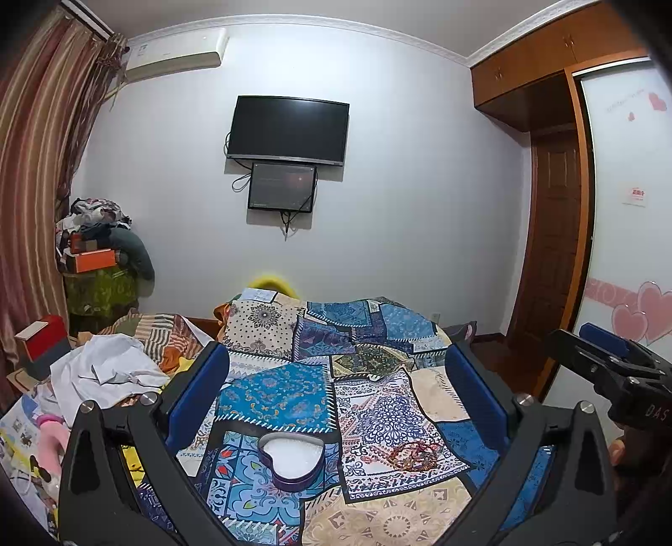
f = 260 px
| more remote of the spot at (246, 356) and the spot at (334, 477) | the spot at (246, 356) |
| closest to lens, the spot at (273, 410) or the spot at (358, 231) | the spot at (273, 410) |
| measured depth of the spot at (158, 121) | 1.3m |
